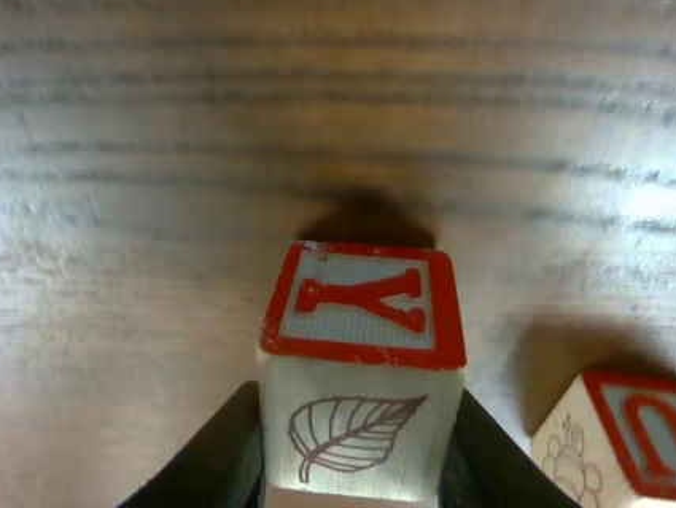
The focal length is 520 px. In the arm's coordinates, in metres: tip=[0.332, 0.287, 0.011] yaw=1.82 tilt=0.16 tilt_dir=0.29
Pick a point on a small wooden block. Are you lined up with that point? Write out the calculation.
Small wooden block: pixel (358, 365)
Spot straight below the gripper: (349, 409)
Offset right in the image ≈ 0.001 m
Offset up in the image ≈ 0.025 m
Image right, in the arm's axes = (cos(yaw), sin(yaw)) = (cos(1.82), sin(1.82)) = (-0.247, 0.969)
Image up, in the arm's axes = (-sin(yaw), cos(yaw)) = (-0.969, -0.247)
Move = offset right * image right + offset up * image up = 0.001 * (-0.247, 0.969) + 0.025 * (-0.969, -0.247) = (-0.024, -0.005) m
Target = tip + move = (0.332, 0.287) + (-0.024, -0.005) = (0.308, 0.282) m
Length of the move = sqrt((-0.024)^2 + (-0.005)^2) = 0.025 m
Lined up (within 0.02 m)? 0.025 >= 0.02, so no
